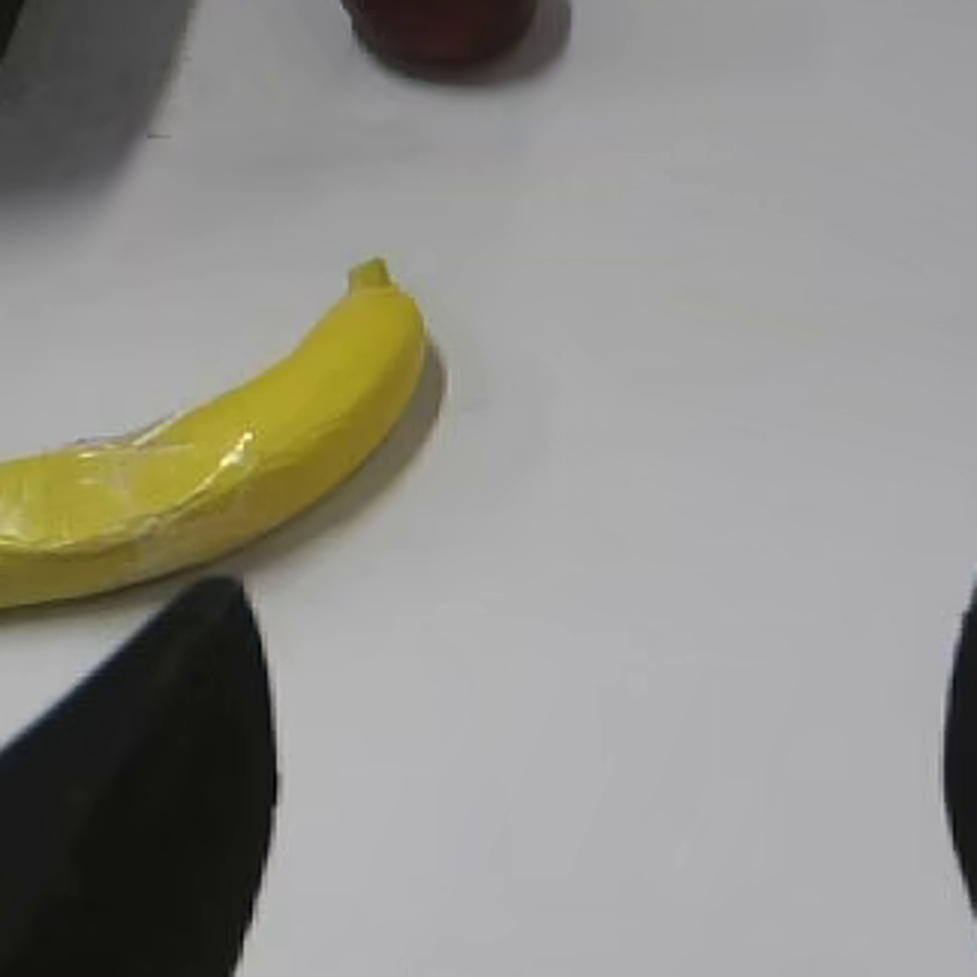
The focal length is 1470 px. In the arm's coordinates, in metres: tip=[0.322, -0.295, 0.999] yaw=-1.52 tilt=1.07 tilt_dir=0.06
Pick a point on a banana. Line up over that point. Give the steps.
Banana: at (91, 488)
Spot straight below the gripper: below the picture
Offset right in the picture ≈ -0.126 m
Offset up in the picture ≈ 0.147 m
Picture right, in the arm's axes = (cos(yaw), sin(yaw)) = (cos(-1.52), sin(-1.52)) = (0.051, -0.999)
Picture up, in the arm's axes = (-sin(yaw), cos(yaw)) = (0.999, 0.051)
Move = offset right * picture right + offset up * picture up = -0.126 * (0.051, -0.999) + 0.147 * (0.999, 0.051) = (0.140, 0.133) m
Goal = tip + move = (0.322, -0.295) + (0.140, 0.133) = (0.462, -0.162) m
Distance to move = sqrt(0.140^2 + 0.133^2) = 0.193 m
Lined up already (within 0.02 m)? 0.193 >= 0.02, so no
